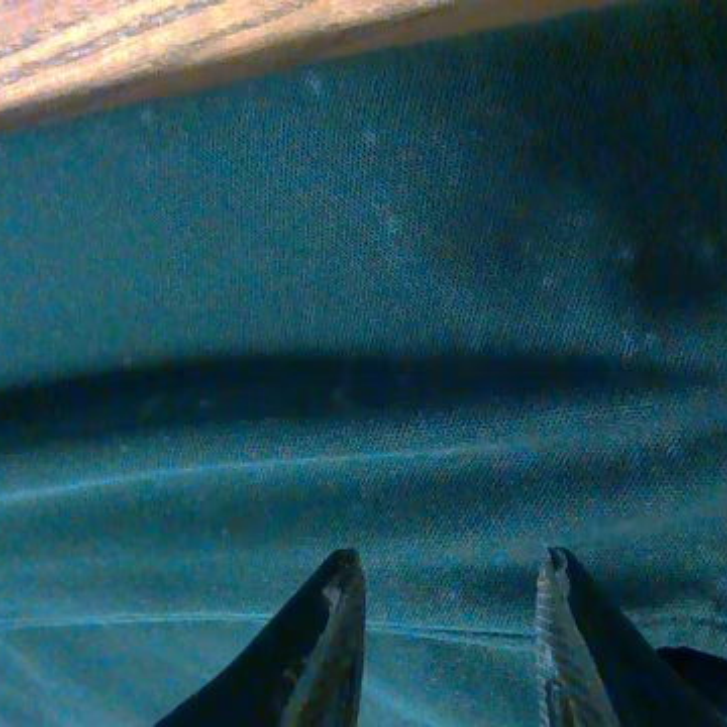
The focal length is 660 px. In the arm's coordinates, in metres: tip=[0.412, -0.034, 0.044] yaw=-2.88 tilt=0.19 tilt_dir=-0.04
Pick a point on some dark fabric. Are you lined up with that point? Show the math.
Dark fabric: pixel (398, 303)
Where the gripper would land: (496, 441)
Error right in the image ~ -0.021 m
Error up in the image ~ 0.028 m
Image right, in the arm's axes = (cos(yaw), sin(yaw)) = (cos(-2.88), sin(-2.88)) = (-0.966, -0.259)
Image up, in the arm's axes = (-sin(yaw), cos(yaw)) = (0.259, -0.966)
Move = error right * image right + error up * image up = -0.021 * (-0.966, -0.259) + 0.028 * (0.259, -0.966) = (0.028, -0.022) m
New position = tip + move = (0.412, -0.034) + (0.028, -0.022) = (0.440, -0.056) m
Distance to move = sqrt(0.028**2 + (-0.022)**2) = 0.036 m
Lined up (within 0.02 m)? 0.036 >= 0.02, so no
